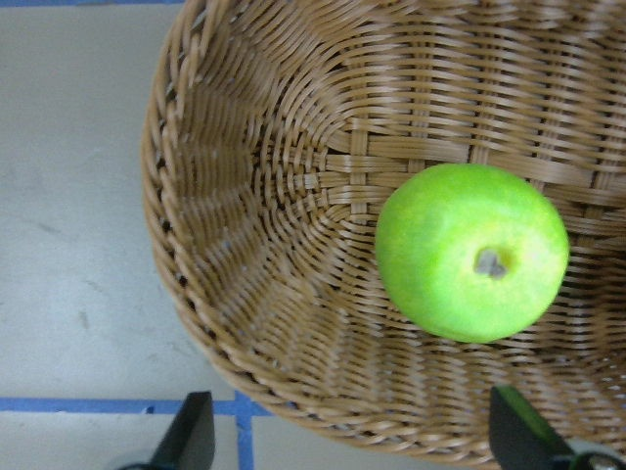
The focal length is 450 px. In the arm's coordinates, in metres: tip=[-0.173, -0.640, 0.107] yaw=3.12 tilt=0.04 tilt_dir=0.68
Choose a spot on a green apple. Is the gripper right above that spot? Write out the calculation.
Green apple: at (472, 247)
Spot straight below the gripper: (341, 320)
Gap right in the image ≈ 0.050 m
Gap up in the image ≈ 0.049 m
Image right, in the arm's axes = (cos(yaw), sin(yaw)) = (cos(3.12), sin(3.12)) = (-1.000, 0.022)
Image up, in the arm's axes = (-sin(yaw), cos(yaw)) = (-0.022, -1.000)
Move = gap right · image right + gap up · image up = 0.050 · (-1.000, 0.022) + 0.049 · (-0.022, -1.000) = (-0.051, -0.048) m
New position = tip + move = (-0.173, -0.640) + (-0.051, -0.048) = (-0.224, -0.688) m
Length of the move = √((-0.051)² + (-0.048)²) = 0.070 m
Lined up (within 0.02 m)? 0.070 ≥ 0.02, so no
